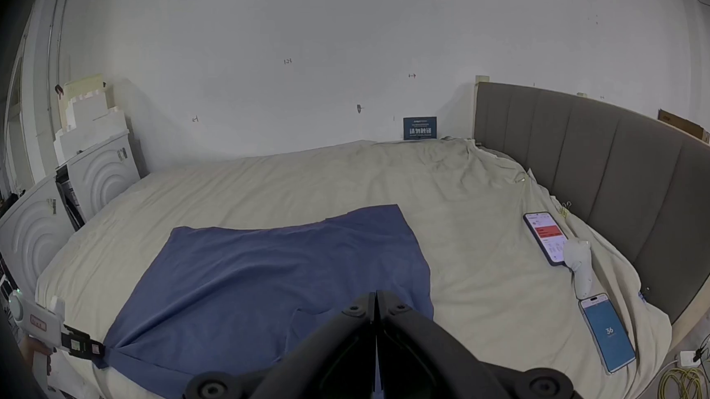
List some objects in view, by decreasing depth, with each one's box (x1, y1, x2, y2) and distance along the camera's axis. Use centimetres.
- dark blue sign: [404, 117, 437, 140], 118.4 cm
- smartphone: [523, 212, 567, 266], 42.3 cm

